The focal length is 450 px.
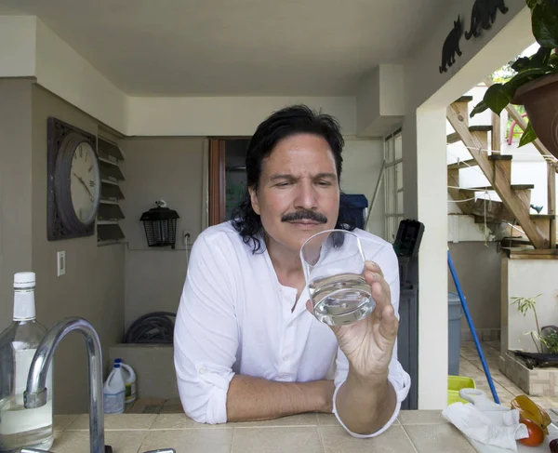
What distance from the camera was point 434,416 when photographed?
3.24ft

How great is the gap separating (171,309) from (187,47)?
6.95 feet

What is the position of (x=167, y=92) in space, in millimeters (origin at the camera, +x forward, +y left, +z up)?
(3457, 856, 1032)

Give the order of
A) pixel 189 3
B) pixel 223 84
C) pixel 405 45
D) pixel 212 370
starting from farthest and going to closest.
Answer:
1. pixel 223 84
2. pixel 405 45
3. pixel 189 3
4. pixel 212 370

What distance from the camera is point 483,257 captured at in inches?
187

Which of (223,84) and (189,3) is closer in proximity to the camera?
(189,3)

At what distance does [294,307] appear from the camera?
1208 millimetres

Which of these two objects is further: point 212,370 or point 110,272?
point 110,272

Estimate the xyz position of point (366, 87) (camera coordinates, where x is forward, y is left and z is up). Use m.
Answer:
(3.26, -0.64, 1.01)

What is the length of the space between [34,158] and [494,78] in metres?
4.45

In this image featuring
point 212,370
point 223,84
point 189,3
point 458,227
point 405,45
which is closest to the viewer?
point 212,370

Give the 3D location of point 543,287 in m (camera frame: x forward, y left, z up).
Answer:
(3.84, -2.26, -0.53)

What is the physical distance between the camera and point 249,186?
1413 mm

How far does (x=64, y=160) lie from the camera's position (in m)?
2.47

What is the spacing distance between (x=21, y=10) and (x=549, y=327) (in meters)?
4.28

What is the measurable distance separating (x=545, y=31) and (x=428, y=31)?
1624mm

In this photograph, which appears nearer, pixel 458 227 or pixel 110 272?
pixel 110 272

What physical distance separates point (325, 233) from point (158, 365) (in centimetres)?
302

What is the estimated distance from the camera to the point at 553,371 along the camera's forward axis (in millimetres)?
3408

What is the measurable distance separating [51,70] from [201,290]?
5.93 ft

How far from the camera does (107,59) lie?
2.78 metres

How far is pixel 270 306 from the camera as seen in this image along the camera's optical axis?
122 cm

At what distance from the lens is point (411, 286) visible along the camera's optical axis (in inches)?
107
